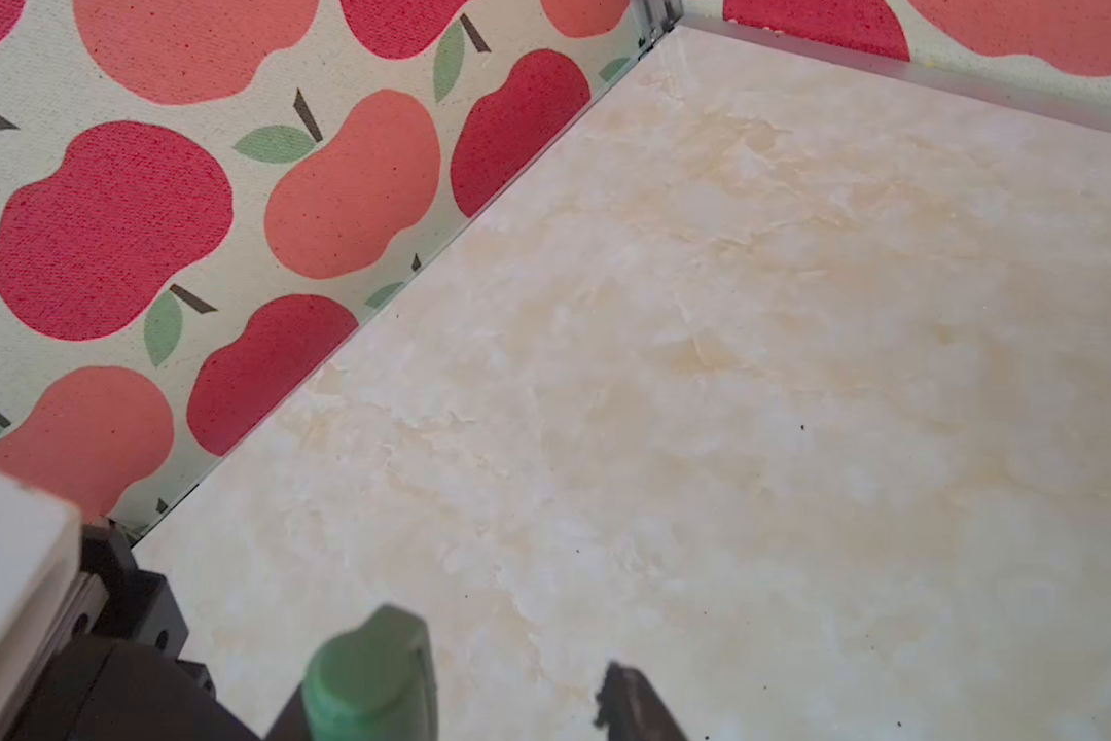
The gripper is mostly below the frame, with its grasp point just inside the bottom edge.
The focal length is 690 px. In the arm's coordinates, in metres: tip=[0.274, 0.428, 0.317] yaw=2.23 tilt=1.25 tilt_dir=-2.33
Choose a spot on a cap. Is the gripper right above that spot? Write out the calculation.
Cap: pixel (372, 719)
Going straight down, the gripper lands at: (459, 705)
Gap right in the image: about 0.002 m
Gap up in the image: about -0.008 m
Image right, in the arm's axes = (cos(yaw), sin(yaw)) = (cos(2.23), sin(2.23)) = (-0.612, 0.790)
Image up, in the arm's axes = (-sin(yaw), cos(yaw)) = (-0.790, -0.612)
Move = gap right * image right + gap up * image up = 0.002 * (-0.612, 0.790) + (-0.008) * (-0.790, -0.612) = (0.005, 0.006) m
Target = tip + move = (0.274, 0.428) + (0.005, 0.006) = (0.279, 0.434) m
Length of the move = sqrt(0.005^2 + 0.006^2) = 0.008 m
Lined up (within 0.02 m)? 0.008 < 0.02, so yes
